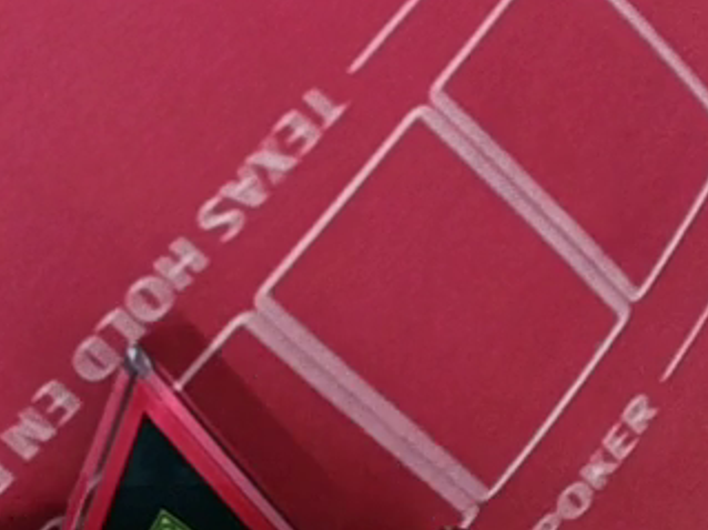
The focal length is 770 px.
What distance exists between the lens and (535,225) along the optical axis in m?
0.11

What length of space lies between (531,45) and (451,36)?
0.51 inches

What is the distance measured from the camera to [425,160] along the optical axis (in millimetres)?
105

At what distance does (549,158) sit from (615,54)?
0.02m

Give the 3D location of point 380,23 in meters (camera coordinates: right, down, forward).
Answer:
(0.004, -0.034, 0.104)

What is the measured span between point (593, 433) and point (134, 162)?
0.256 ft

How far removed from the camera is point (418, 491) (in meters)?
0.11

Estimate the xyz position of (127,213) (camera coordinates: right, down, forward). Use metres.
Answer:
(-0.029, -0.006, 0.096)

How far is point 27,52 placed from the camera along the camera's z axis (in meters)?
0.09

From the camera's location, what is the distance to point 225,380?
99 mm

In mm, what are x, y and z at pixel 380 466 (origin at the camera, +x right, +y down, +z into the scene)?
(4, 28, 104)

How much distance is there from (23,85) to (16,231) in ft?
0.06

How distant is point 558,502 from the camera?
0.11 meters

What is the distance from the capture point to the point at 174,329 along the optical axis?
0.10 m

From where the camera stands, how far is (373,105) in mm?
104

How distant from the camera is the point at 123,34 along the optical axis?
95mm

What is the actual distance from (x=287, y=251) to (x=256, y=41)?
29 mm
